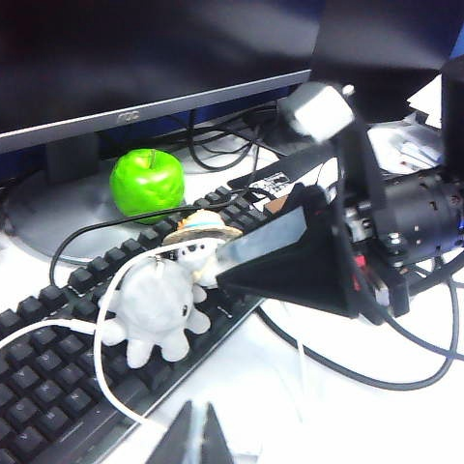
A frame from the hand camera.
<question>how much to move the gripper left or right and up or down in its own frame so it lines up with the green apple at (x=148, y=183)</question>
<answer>left 9.1cm and down 9.7cm</answer>
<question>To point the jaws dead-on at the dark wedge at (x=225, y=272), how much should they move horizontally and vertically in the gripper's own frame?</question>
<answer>left 0.3cm and down 8.1cm</answer>
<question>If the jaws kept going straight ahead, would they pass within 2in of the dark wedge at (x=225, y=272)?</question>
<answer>no</answer>
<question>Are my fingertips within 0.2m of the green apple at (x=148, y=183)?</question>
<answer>no</answer>
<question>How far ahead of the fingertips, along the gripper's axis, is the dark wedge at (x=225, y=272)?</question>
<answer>17.2cm</answer>
